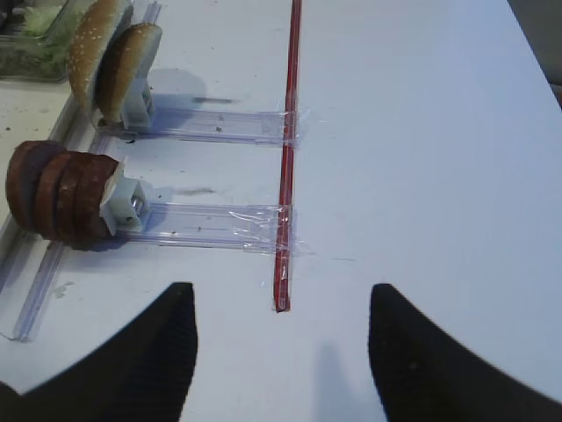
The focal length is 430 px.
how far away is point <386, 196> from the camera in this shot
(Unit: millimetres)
around 400 millimetres
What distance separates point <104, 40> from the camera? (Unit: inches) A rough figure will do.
around 13 inches
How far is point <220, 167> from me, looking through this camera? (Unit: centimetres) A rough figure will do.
around 42 centimetres
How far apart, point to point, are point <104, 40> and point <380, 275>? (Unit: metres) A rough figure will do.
around 0.29 metres
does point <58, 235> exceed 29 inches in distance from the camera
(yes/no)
no
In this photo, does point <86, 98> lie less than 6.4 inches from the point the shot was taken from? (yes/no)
no
